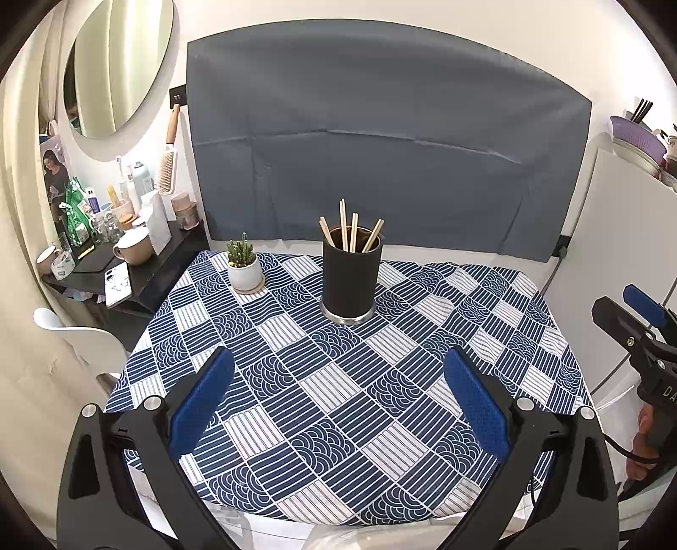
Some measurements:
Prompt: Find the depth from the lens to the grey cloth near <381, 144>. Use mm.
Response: 551 mm

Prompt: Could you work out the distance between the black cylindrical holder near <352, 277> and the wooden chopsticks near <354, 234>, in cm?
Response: 9.2 cm

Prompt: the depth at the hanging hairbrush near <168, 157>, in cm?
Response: 49.4 cm

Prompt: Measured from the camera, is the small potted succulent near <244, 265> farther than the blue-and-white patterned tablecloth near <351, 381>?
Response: yes

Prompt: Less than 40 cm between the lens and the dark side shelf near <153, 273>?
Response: no

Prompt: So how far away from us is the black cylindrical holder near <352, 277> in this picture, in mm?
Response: 441 mm

